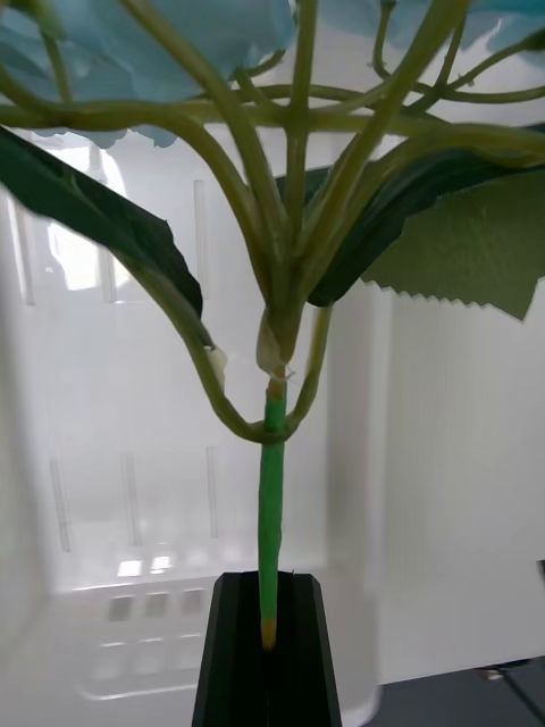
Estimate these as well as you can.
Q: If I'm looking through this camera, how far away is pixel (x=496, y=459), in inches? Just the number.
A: 14.4
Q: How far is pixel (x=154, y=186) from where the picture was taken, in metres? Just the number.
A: 0.278
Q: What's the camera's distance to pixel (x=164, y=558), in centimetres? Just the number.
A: 33.3
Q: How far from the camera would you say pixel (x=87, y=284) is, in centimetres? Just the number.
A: 28.3
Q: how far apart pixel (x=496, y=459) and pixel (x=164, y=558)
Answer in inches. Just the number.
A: 10.9
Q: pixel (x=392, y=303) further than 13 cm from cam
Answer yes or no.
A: Yes.
